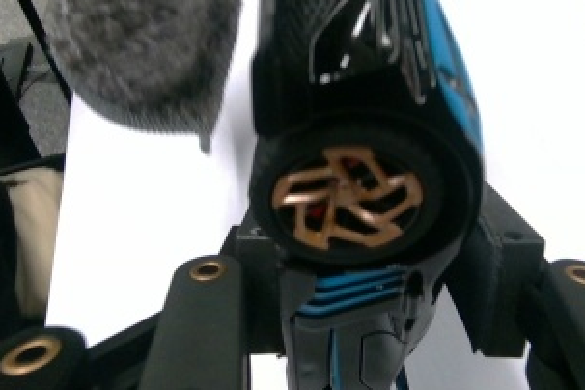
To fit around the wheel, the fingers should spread 30mm.
